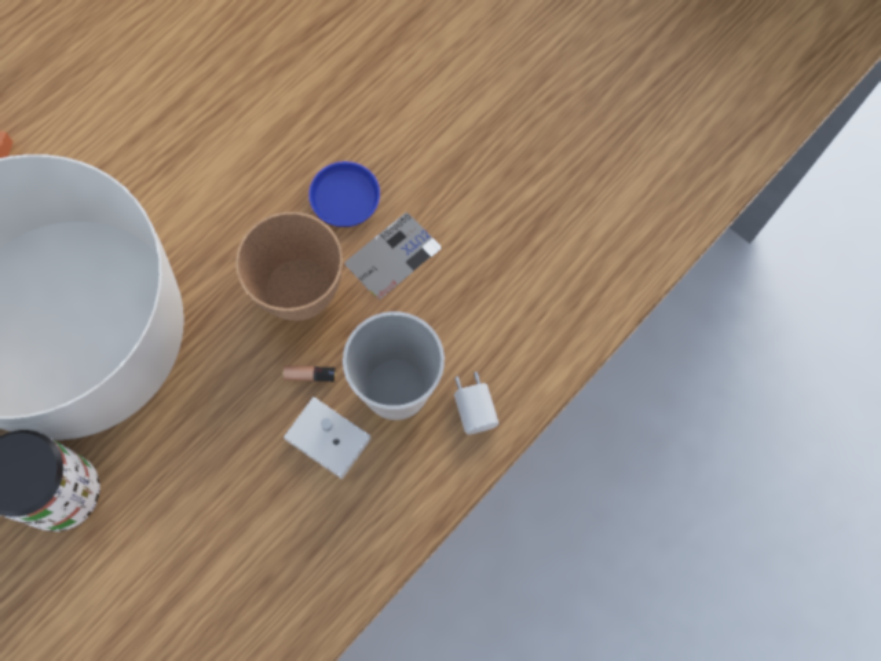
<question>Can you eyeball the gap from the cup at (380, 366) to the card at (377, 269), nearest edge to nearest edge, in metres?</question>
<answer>0.062</answer>
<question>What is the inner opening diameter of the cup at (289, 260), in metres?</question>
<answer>0.094</answer>
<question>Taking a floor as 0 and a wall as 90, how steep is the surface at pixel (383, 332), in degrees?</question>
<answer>82</answer>
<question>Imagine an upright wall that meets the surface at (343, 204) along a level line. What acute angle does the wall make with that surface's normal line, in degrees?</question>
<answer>0</answer>
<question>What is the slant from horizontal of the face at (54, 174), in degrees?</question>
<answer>87</answer>
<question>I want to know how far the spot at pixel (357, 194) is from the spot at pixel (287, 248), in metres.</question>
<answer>0.099</answer>
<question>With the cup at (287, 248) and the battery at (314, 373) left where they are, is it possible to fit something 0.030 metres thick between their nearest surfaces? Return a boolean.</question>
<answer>True</answer>
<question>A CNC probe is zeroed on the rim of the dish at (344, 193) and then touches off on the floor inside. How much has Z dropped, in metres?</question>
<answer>0.009</answer>
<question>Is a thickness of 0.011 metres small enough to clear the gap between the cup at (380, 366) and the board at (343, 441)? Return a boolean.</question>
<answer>True</answer>
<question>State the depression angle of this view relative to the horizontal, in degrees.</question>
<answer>72</answer>
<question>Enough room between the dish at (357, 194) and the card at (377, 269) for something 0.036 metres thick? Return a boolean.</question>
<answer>False</answer>
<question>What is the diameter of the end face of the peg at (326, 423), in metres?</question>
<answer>0.010</answer>
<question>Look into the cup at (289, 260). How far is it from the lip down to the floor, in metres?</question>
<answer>0.075</answer>
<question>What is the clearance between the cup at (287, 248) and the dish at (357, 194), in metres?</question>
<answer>0.037</answer>
